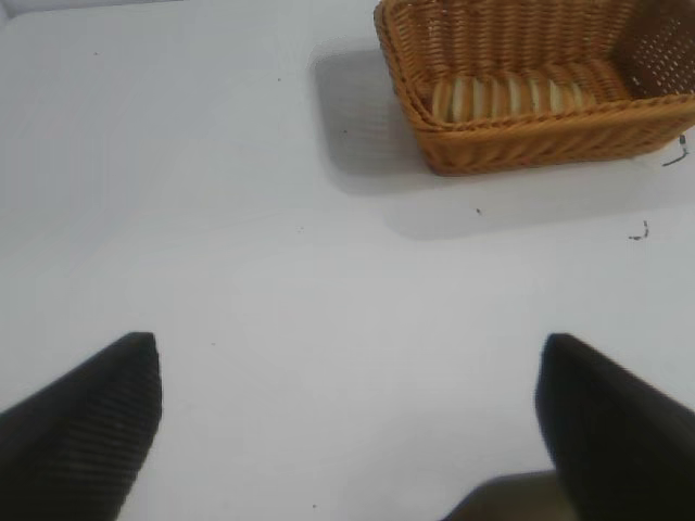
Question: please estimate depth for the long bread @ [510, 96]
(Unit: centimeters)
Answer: The depth is 49.4cm.

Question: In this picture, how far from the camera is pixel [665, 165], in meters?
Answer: 0.454m from the camera.

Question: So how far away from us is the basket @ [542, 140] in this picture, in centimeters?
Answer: That's 39.8cm.

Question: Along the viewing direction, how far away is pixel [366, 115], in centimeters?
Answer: Pixel [366, 115] sits about 49.5cm away.

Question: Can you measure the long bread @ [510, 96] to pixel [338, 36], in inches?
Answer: The distance is about 7.3in.

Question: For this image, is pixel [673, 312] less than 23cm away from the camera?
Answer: Nope.

